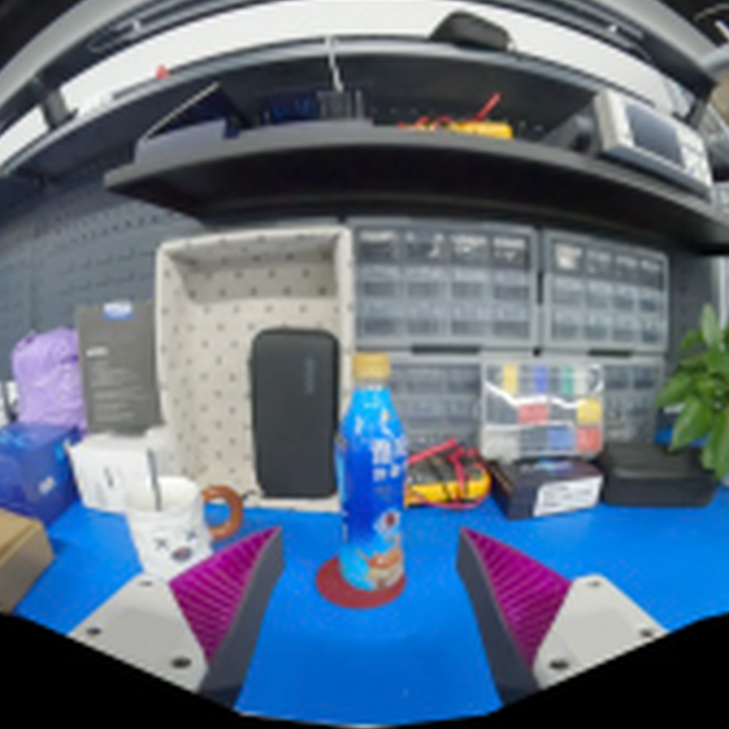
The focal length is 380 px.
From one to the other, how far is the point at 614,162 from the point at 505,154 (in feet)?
0.569

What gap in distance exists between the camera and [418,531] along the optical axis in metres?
0.416

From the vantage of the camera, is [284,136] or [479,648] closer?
[479,648]

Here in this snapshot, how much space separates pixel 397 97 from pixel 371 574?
0.741m

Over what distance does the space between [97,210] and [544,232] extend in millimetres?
914

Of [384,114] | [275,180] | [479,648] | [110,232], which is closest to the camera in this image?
[479,648]

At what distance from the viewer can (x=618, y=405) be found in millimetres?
532

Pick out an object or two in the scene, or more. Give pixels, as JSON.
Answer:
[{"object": "blue table", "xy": [661, 587]}, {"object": "water bottle", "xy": [375, 483]}]

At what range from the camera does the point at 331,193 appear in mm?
587

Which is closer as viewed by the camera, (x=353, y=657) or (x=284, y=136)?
(x=353, y=657)

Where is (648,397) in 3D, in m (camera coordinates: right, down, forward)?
(0.503, 0.050, 0.528)

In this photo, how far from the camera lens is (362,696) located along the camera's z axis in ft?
0.627

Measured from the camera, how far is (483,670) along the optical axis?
20.7 cm

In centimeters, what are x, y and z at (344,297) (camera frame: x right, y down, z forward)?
(-2.2, -7.7, 42.9)

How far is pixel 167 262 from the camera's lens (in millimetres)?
429

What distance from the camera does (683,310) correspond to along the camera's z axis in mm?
647

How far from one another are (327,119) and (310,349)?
1.262 feet

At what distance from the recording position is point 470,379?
1.718 feet
